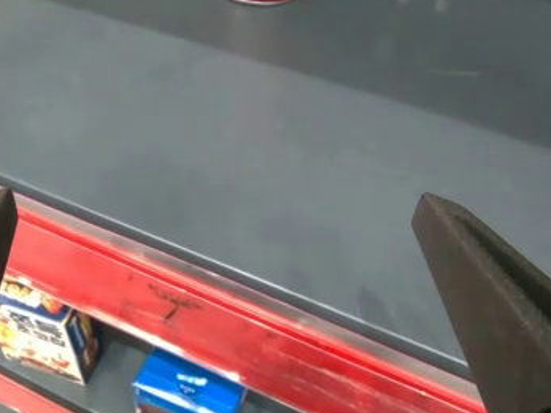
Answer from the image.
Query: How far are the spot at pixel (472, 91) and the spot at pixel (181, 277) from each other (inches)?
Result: 9.1 in or so.
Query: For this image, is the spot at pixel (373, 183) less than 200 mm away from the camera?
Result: Nope.
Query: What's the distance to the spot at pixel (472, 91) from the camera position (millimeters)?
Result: The spot at pixel (472, 91) sits about 367 mm away.
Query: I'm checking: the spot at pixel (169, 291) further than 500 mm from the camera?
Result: Nope.
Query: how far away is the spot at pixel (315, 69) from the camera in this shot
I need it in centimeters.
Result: 35.3 cm or so.
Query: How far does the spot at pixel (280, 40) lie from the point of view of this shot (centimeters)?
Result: About 36.5 cm.
